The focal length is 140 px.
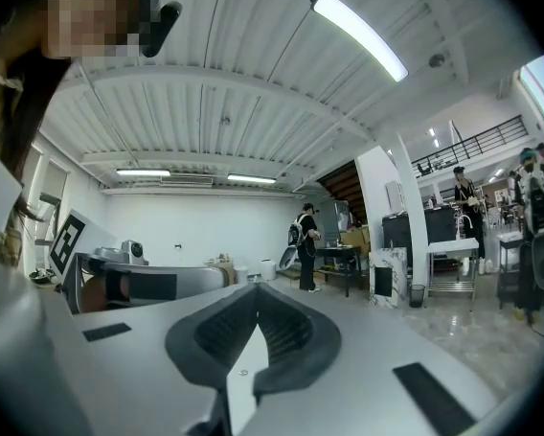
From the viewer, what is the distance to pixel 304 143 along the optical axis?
2557mm

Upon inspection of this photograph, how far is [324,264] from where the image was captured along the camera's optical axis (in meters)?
3.24

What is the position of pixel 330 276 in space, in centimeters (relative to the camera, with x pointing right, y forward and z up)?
(135.5, 309.2, -133.5)

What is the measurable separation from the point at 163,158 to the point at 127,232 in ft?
7.97

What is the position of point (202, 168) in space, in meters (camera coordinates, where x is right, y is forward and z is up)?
(-1.624, 3.043, 1.173)

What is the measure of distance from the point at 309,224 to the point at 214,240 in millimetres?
2703

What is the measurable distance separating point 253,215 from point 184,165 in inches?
94.62

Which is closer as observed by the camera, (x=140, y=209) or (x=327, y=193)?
(x=140, y=209)

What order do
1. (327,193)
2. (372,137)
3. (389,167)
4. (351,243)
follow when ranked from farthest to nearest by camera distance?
(327,193), (389,167), (351,243), (372,137)

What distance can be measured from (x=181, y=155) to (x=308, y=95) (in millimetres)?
2366

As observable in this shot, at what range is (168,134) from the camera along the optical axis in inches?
70.22

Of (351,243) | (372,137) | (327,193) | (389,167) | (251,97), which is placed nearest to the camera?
(251,97)

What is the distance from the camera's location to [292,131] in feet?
7.29

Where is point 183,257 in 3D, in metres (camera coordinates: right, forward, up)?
(-2.330, 3.360, -1.065)

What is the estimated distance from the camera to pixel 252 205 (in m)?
4.44

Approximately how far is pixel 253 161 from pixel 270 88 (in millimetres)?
1739

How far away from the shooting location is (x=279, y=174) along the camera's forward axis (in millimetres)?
3203

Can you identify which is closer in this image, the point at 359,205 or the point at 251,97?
the point at 251,97

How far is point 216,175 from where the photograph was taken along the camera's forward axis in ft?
10.36

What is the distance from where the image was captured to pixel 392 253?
164.3 centimetres

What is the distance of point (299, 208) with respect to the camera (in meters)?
5.22

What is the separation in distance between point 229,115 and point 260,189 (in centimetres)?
278.0

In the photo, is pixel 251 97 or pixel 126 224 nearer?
pixel 251 97
